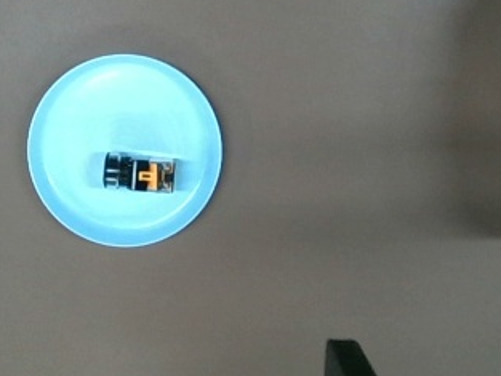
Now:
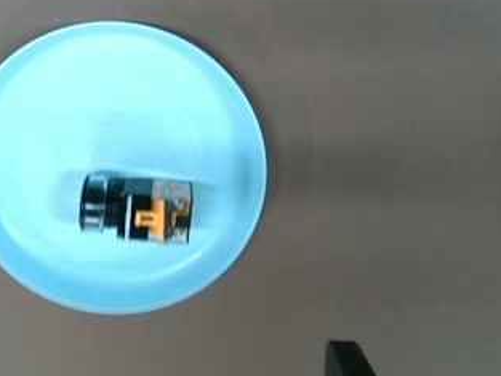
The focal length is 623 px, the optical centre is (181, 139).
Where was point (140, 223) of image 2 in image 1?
[141, 178]
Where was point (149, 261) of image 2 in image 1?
[148, 213]
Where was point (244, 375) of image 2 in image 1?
[214, 299]
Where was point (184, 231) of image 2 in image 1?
[170, 184]
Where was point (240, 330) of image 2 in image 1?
[211, 264]
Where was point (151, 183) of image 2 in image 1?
[148, 158]
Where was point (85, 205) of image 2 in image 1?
[107, 170]
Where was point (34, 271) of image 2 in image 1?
[72, 220]
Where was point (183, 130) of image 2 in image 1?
[168, 124]
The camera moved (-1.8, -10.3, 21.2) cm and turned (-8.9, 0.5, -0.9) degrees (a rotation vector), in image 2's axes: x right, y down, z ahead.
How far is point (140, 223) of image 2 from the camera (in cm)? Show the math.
Match in image 1: (141, 178)
Lens distortion: small
Without the rotation = (141, 178) rotated by (8.9, -0.5, 0.9) degrees = (136, 80)
Disparity in y = 80 - 223 = -143 px
Pixels from centre = 80 - 139 = -59 px
Depth = (focal length · move down - pixels from centre · move ahead) / disparity = (623 · (-10.3) - (-59) · 21.2) / (-143) = (-6416.9 - (-1250.8)) / (-143) = -5166.1 / (-143) = 36.1 cm
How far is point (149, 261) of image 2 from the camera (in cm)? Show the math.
Match in image 1: (148, 213)
Lens distortion: small
Without the rotation = (148, 213) rotated by (8.9, -0.5, 0.9) degrees = (142, 115)
Disparity in y = 115 - 261 = -146 px
Pixels from centre = 115 - 139 = -24 px
Depth = (focal length · move down - pixels from centre · move ahead) / disparity = (623 · (-10.3) - (-24) · 21.2) / (-146) = (-6416.9 - (-508.8)) / (-146) = -5908.1 / (-146) = 40.5 cm
